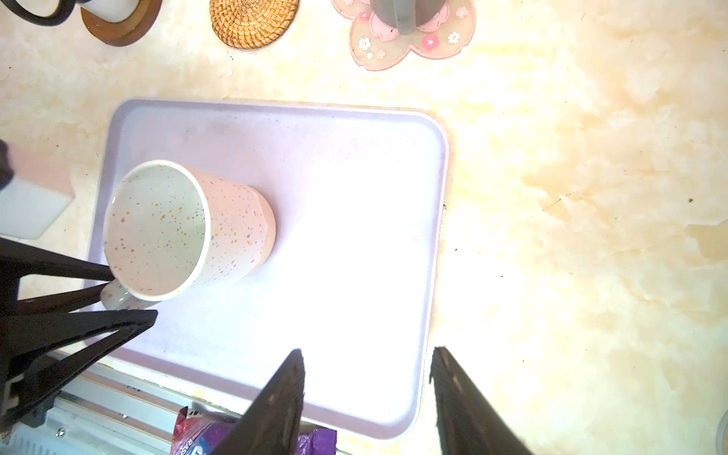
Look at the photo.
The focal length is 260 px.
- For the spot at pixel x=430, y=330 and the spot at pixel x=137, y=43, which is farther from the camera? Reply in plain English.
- Probably the spot at pixel x=137, y=43.
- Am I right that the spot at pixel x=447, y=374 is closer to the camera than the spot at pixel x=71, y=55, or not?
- yes
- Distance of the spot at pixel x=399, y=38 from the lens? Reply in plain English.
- Maybe 24.7 cm.
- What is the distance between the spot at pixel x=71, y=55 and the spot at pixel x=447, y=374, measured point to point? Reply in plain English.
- Just about 53.7 cm.
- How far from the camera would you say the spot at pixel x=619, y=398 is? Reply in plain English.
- 19.8 cm.
